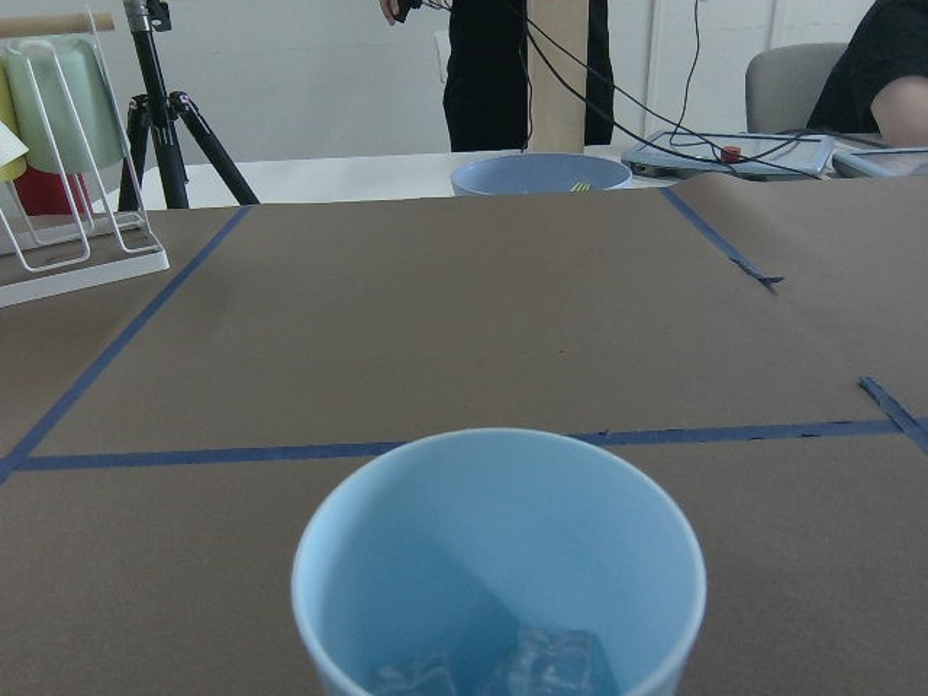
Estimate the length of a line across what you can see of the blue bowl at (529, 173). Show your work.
Real size ≈ 19.5 cm
Edge pixels: (451, 176), (628, 168)
Size in the image = √((628 − 451)² + (176 − 168)²) = 177 px
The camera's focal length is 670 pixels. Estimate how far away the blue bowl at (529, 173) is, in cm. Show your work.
Distance = focal length × real size ÷ size in the image = 670 × 19.5 ÷ 177 = 73.8 cm
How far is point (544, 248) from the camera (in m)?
0.52
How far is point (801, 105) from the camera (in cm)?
148.8
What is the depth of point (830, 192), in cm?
61.4
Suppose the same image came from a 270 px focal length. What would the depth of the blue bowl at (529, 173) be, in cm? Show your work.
Distance = focal length × real size ÷ size in the image = 270 × 19.5 ÷ 177 = 29.7 cm
